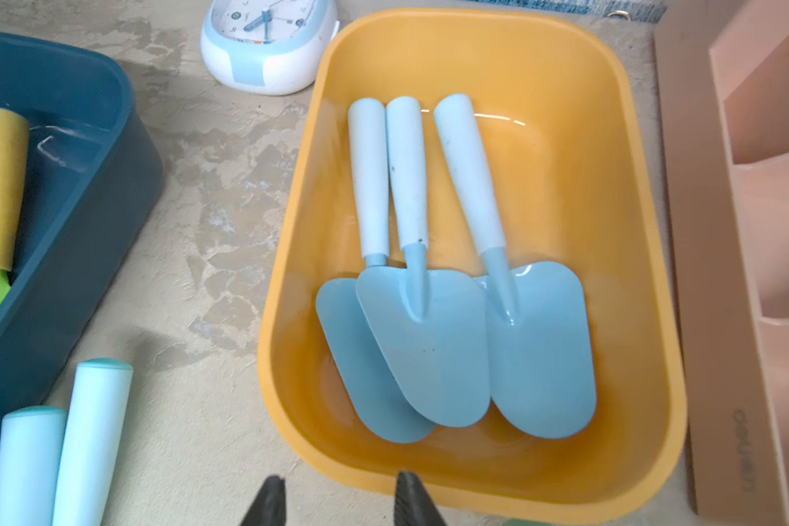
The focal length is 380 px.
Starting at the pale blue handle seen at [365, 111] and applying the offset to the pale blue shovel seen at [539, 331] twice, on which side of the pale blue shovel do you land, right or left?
Right.
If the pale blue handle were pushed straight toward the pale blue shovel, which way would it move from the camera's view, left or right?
Right.
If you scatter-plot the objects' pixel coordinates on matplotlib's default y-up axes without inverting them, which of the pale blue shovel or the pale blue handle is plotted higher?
The pale blue shovel.
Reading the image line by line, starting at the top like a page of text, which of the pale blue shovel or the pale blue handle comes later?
The pale blue shovel.
